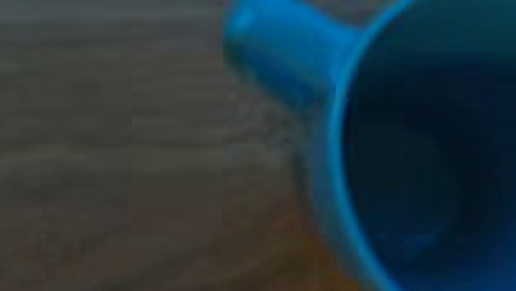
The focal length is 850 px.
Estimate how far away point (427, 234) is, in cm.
27.7
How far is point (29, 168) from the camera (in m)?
0.28
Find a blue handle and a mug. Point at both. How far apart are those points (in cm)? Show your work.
Blue handle: at (281, 43), depth ~ 20.1 cm
Mug: at (445, 156), depth ~ 28.3 cm
Offset across the image ~ 7.7 cm
Depth offset = 28.3 - 20.1 = 8.2 cm
Straight-line distance = sqrt(offset across the image**2 + depth offset**2) = sqrt(7.7**2 + 8.2**2) = 11.2 cm
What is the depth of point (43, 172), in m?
0.28
